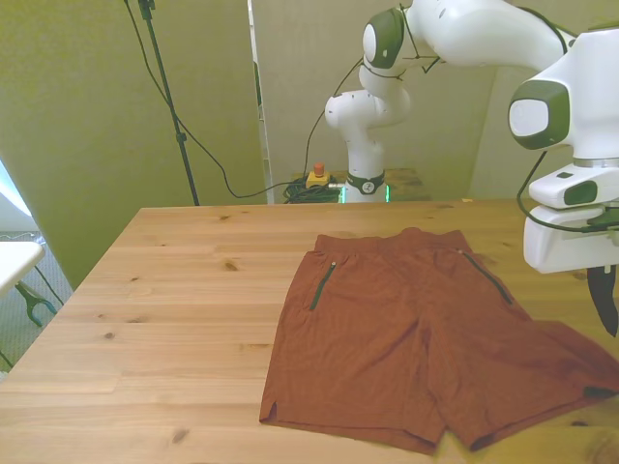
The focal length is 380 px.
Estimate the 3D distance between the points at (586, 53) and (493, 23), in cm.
21.4
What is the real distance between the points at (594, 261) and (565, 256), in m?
0.032
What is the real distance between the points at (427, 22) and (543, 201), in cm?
36.9
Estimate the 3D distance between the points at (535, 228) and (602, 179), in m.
0.078
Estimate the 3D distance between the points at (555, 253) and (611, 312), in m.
0.106
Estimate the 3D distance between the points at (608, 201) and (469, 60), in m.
0.326
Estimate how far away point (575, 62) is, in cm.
40.3
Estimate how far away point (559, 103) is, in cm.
41.9
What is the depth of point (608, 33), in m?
0.368
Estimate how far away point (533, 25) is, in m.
0.555
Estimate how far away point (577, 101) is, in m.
0.406
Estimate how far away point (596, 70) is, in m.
0.379
